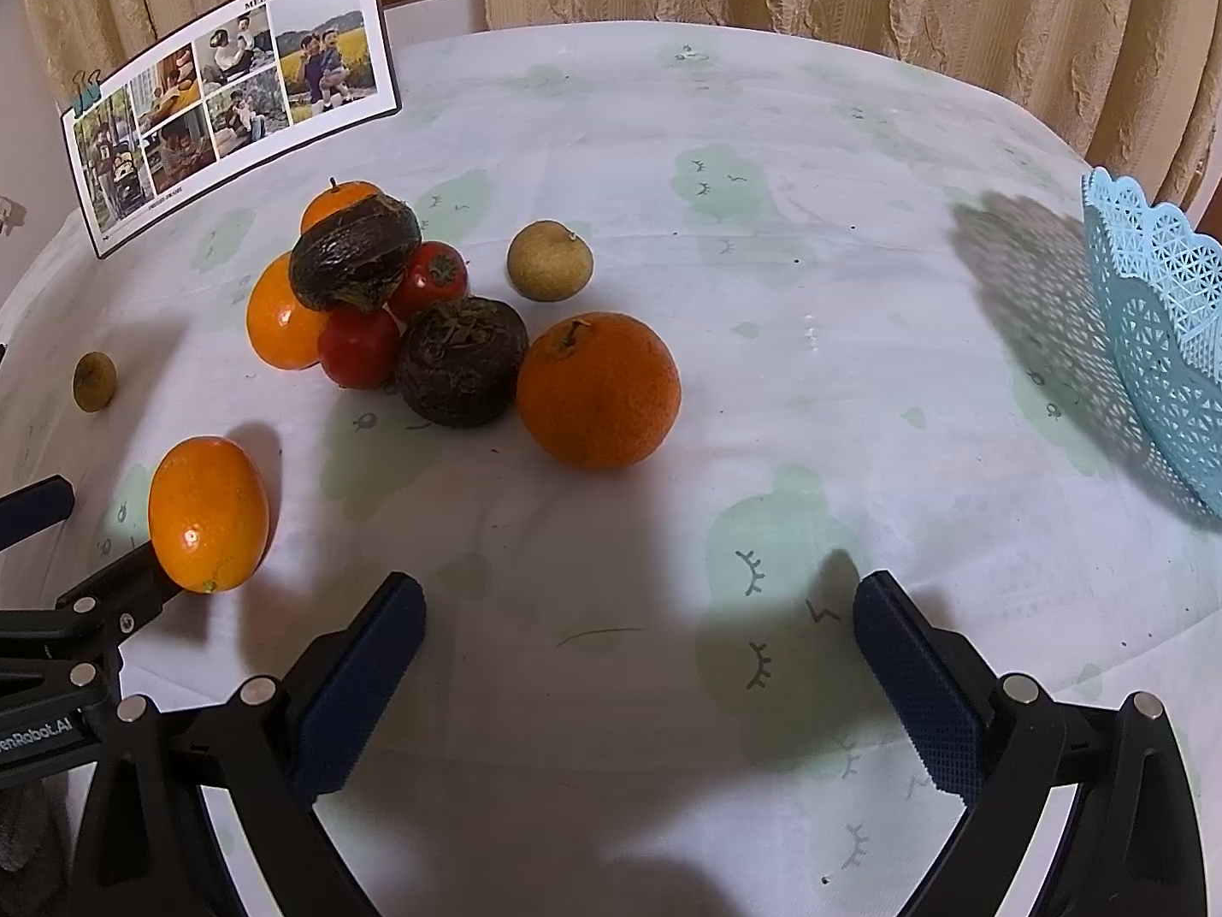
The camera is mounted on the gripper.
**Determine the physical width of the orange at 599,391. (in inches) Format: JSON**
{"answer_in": 1.5}

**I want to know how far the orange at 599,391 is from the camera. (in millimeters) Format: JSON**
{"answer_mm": 112}

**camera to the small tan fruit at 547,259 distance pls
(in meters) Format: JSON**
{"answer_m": 0.156}

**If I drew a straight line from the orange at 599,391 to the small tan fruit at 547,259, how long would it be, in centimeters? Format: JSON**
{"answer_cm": 6.6}

